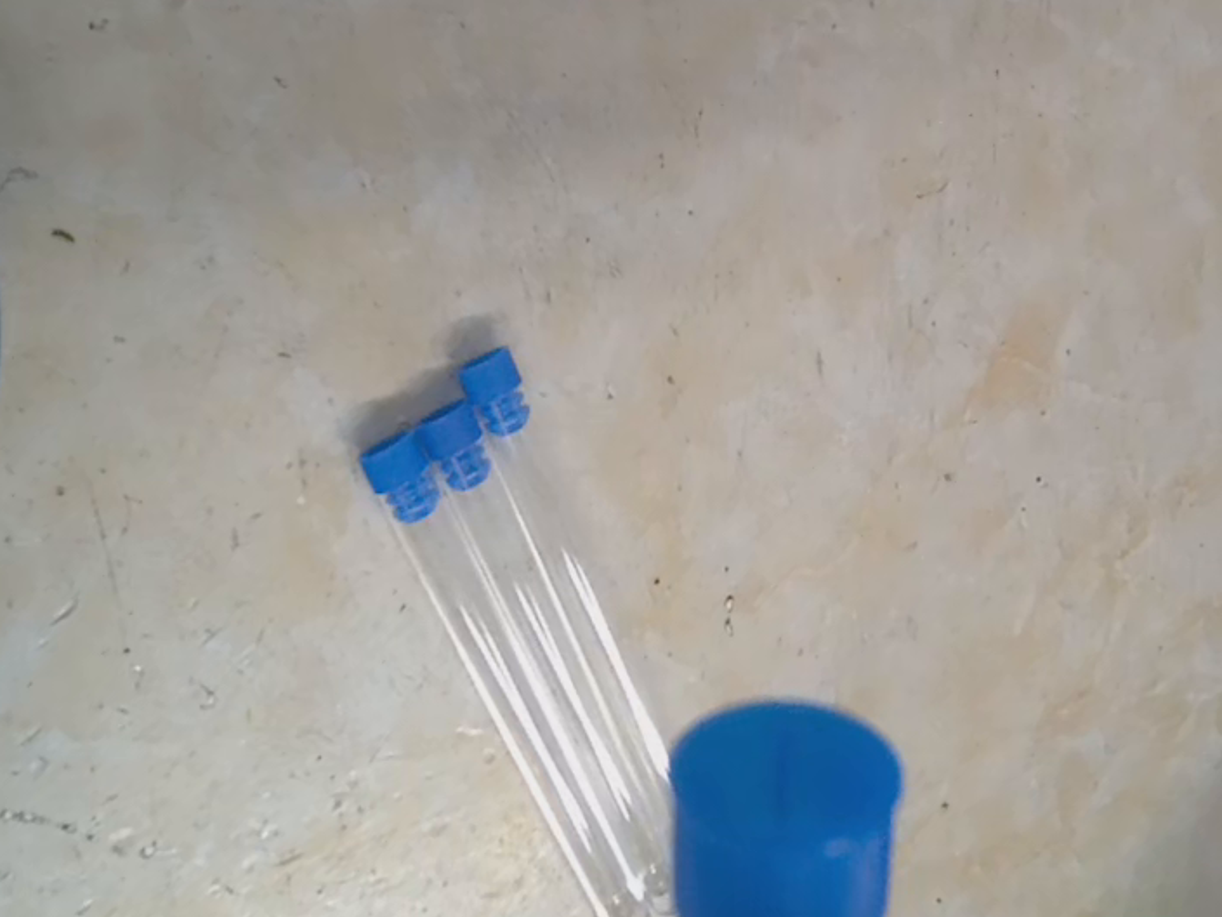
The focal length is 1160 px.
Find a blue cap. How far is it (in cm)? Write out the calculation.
Position in the image: (806, 897)
Edges: (674, 884), (887, 884)
Size in pixels = 887 - 674 = 213 px
True size ≈ 1.4 cm
Distance = focal length × true size / size in pixels = 1160 × 1.4 / 213 = 7.6 cm
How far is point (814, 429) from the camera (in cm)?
38.3
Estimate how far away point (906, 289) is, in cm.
40.3
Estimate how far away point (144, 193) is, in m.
0.279
